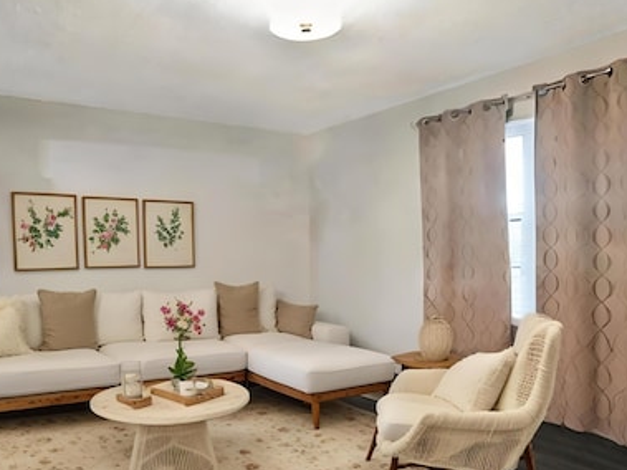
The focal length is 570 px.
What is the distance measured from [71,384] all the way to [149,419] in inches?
55.7

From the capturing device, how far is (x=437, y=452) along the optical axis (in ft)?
7.47

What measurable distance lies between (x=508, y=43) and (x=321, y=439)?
2688mm

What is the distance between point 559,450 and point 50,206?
425 centimetres

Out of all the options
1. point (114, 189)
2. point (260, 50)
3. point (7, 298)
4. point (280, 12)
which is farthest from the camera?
point (114, 189)

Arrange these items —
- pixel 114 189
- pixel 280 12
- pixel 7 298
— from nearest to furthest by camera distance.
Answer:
pixel 280 12 → pixel 7 298 → pixel 114 189

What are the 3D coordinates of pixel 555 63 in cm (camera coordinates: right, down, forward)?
(157, -111, 374)

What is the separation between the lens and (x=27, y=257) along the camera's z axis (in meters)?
4.79

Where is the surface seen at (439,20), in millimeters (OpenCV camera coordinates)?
(699, -1187, 3213)

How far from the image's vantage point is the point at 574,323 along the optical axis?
3421mm

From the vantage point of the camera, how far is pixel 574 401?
3416mm

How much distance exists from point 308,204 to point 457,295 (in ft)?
7.71

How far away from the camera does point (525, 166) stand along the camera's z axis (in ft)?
12.9

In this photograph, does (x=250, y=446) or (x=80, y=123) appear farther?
(x=80, y=123)

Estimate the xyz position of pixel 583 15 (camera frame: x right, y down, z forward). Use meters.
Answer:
(1.47, -1.19, 3.14)

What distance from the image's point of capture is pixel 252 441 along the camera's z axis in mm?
3435

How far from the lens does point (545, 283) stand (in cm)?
365

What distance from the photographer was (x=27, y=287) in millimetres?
4776

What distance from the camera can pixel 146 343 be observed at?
184 inches

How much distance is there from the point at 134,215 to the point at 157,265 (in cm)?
50

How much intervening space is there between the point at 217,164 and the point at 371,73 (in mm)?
2116

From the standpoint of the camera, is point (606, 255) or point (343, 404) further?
point (343, 404)
